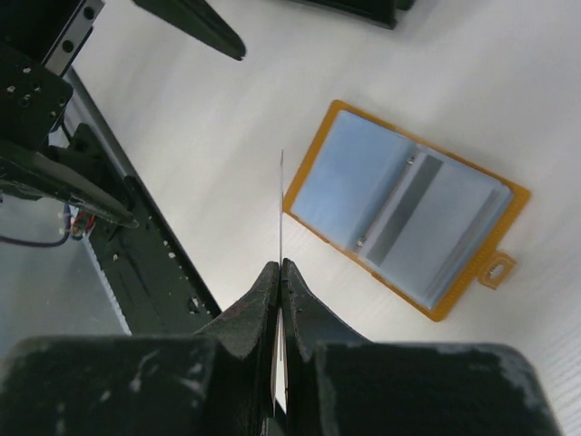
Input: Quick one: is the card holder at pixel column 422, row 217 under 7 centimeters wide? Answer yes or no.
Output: No.
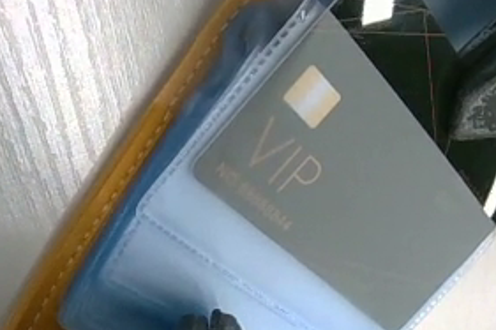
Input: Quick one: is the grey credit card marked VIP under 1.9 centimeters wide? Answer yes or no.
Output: No.
